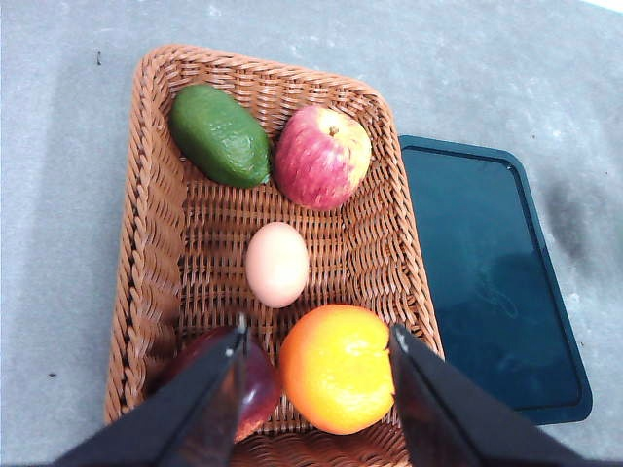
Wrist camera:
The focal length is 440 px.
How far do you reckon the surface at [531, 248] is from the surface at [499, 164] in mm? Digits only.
97
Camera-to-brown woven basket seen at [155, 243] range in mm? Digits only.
269
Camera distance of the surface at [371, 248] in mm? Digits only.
343
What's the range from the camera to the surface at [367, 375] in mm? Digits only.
258
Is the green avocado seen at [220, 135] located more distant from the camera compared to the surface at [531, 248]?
no
